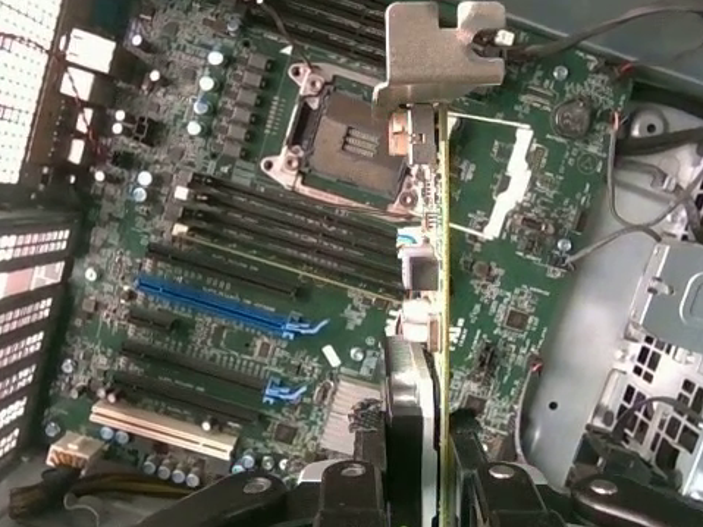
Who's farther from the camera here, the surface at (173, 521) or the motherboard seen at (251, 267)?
It's the motherboard seen at (251, 267).

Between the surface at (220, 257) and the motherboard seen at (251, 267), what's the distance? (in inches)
Estimated: 0.8 in.

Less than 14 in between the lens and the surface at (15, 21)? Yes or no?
yes

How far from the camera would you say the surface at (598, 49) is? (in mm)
324 mm.

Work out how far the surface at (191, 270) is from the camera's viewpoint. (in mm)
The surface at (191, 270) sits about 349 mm away.

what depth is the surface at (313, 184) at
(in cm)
Depth: 34.1 cm.

